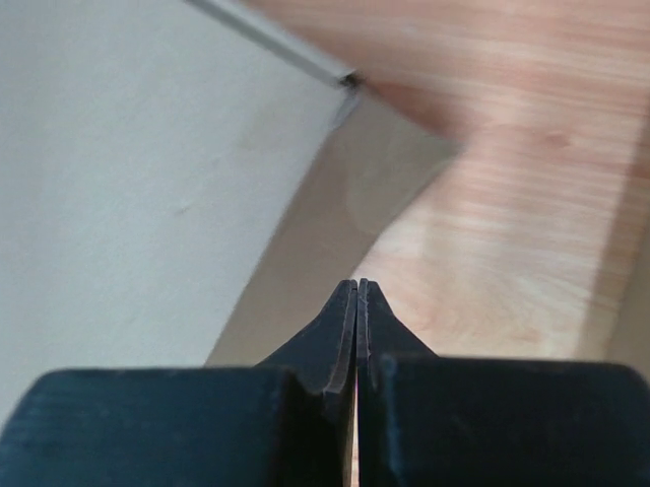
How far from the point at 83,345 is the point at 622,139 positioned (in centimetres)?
24.5

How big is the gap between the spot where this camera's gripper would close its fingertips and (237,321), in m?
0.05

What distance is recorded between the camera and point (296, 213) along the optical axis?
15.9cm

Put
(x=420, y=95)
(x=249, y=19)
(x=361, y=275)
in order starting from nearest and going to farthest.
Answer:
1. (x=249, y=19)
2. (x=420, y=95)
3. (x=361, y=275)

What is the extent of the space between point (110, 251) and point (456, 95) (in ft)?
0.53

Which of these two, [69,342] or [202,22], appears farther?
[69,342]

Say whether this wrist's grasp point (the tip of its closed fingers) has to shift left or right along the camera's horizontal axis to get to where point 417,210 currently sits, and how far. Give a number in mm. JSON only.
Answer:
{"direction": "right", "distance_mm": 39}

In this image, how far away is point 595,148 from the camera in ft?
0.58

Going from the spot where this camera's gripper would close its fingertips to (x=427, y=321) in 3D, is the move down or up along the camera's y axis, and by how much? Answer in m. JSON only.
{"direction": "down", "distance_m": 0.021}

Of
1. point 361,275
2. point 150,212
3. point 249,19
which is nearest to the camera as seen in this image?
point 249,19

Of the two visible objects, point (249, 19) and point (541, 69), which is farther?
point (541, 69)

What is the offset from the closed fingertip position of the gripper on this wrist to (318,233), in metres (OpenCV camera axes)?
(-0.007, -0.021, 0.020)

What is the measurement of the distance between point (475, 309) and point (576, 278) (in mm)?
47

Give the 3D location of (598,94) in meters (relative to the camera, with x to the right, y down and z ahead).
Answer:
(0.115, -0.062, 0.173)

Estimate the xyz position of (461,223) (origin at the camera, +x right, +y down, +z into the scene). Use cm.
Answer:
(6.4, -0.9, 19.8)

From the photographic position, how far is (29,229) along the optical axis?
0.626 feet

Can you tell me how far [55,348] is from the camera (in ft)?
0.65

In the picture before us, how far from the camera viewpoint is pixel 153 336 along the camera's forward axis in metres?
0.18

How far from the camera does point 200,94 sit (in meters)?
0.16

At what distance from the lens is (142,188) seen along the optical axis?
172mm

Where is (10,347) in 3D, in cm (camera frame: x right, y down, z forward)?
(-14.1, 4.7, 20.5)

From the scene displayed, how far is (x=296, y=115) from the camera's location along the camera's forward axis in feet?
0.49

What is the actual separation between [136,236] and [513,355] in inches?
6.88

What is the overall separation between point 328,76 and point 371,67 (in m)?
0.06

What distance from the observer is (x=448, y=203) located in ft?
0.65

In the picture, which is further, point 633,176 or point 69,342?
point 69,342

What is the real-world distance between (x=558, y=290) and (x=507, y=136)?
74mm
